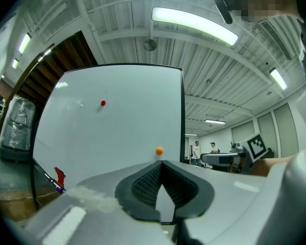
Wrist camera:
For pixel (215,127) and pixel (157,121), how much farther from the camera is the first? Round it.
~360 cm

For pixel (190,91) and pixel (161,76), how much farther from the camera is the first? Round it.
~173 cm

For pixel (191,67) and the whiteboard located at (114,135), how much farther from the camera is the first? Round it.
~110 cm

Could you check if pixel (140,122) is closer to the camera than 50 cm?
Yep

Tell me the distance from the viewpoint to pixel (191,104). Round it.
~273 cm

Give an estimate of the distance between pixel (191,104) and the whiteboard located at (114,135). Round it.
~295 cm

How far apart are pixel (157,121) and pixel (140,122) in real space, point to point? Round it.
~7 cm

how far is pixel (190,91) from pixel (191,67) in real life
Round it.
~84 cm

